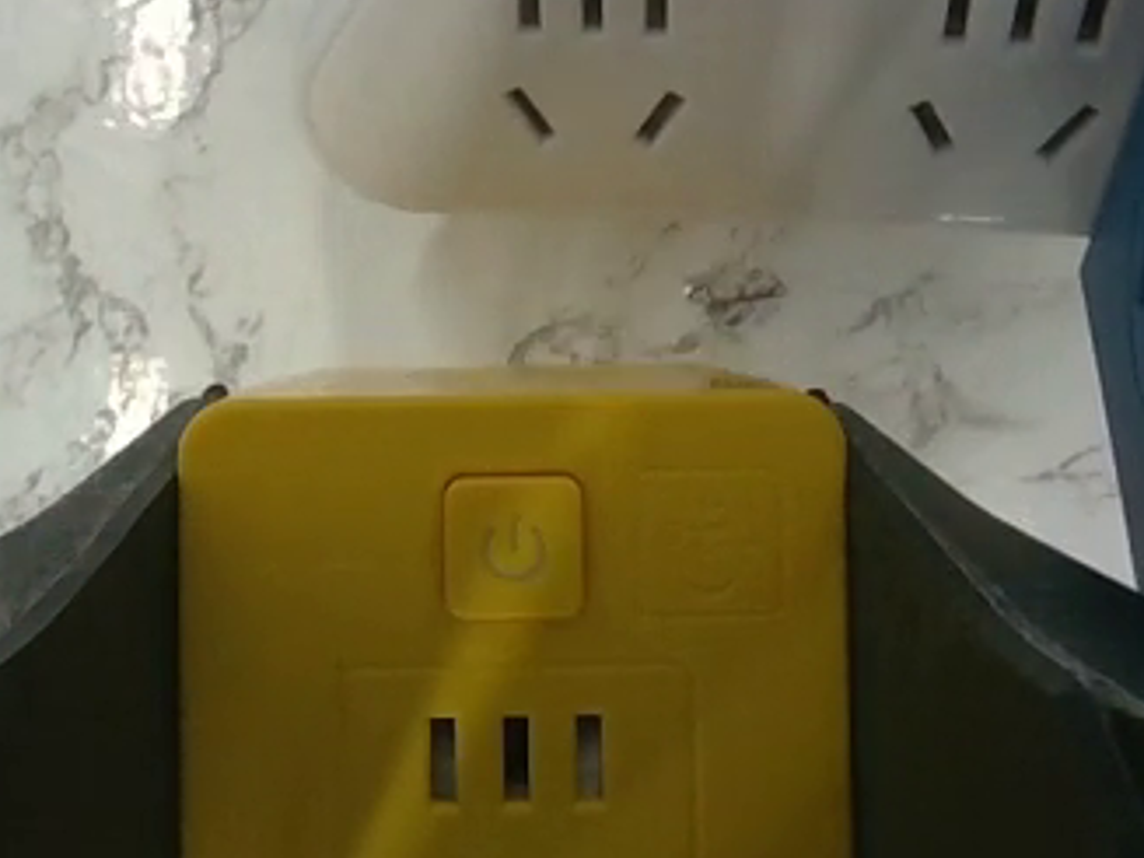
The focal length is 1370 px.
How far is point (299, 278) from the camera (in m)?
0.20
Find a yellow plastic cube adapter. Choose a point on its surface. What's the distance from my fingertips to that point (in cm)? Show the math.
Where the fingertips would meet: pixel (518, 436), depth ~ 14.9 cm
Yellow plastic cube adapter: pixel (516, 618), depth ~ 11.8 cm
Forward = object depth - fingertip depth = 11.8 - 14.9 = -3.1 cm
Right of the fingertips ~ 0.0 cm
Down from the fingertips ~ 1.1 cm
Distance = sqrt(forward**2 + right**2 + down**2) = sqrt((-3.1)**2 + 0.0**2 + 1.1**2) = 3.3 cm
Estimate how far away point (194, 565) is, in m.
0.12
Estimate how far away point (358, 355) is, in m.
0.20
